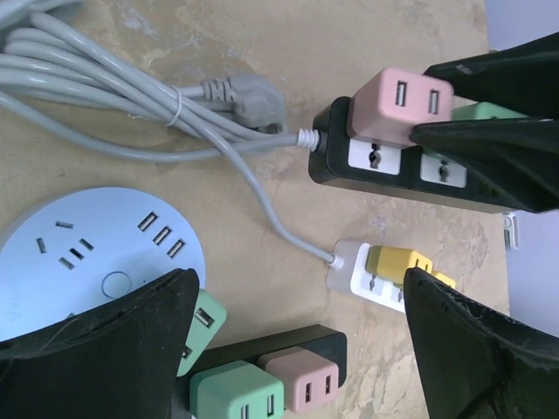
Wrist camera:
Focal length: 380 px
Operator: When you look at this photo, can you tell me which of the two, the spot at pixel (507, 182) or the spot at pixel (232, 139), is positioned farther away from the camera that took it?
Robot: the spot at pixel (232, 139)
Operator: Quick one: depth of the spot at pixel (360, 209)?
Robot: 15.1 inches
Operator: the spot at pixel (472, 62) or the spot at pixel (223, 130) nearer to camera
Robot: the spot at pixel (472, 62)
Operator: Straight-line distance, the spot at pixel (232, 139) to the spot at pixel (39, 165)?
Robot: 4.2 inches
